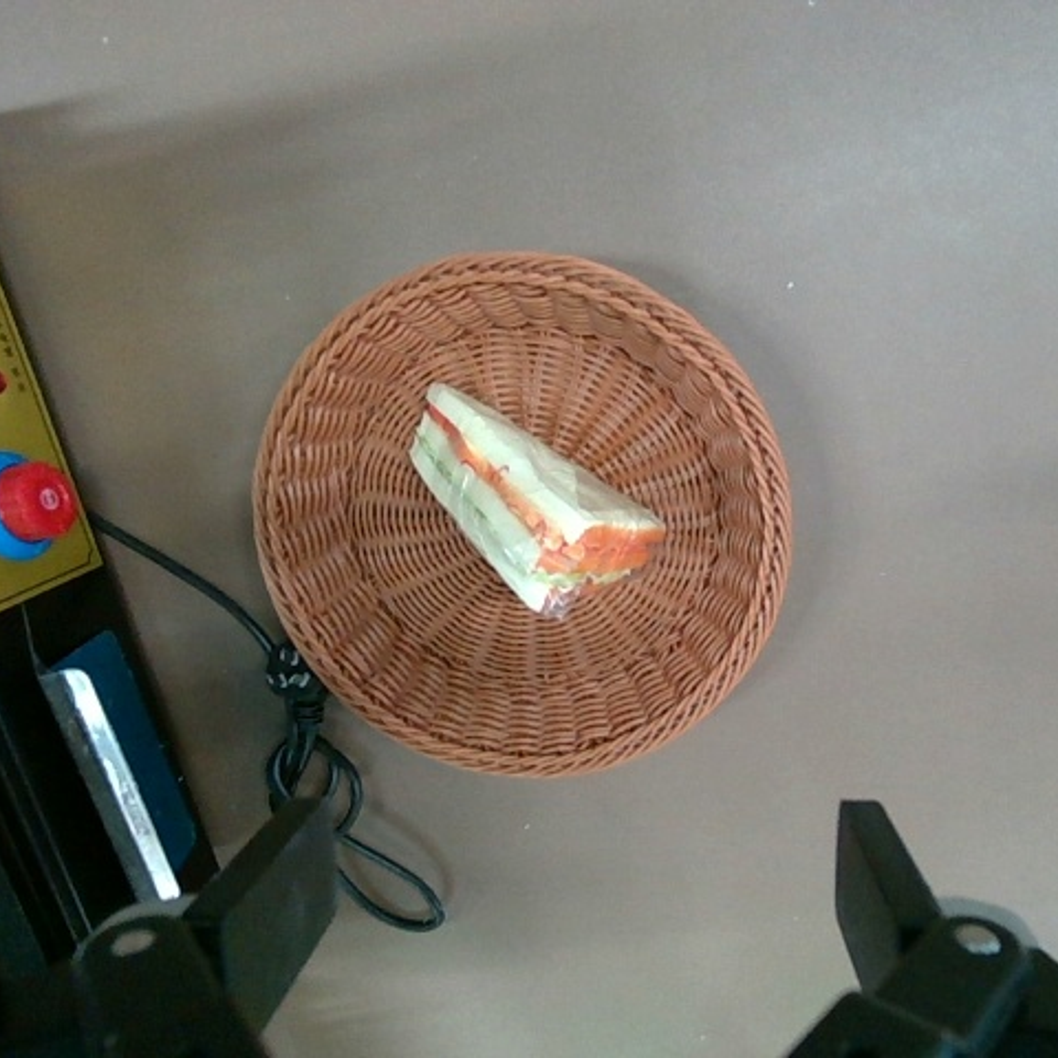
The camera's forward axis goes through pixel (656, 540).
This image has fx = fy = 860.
### What is the position of the sandwich expressed in the camera frame? Axes: x right, y down, z forward. Answer in millimetres.
(-58, -17, 401)

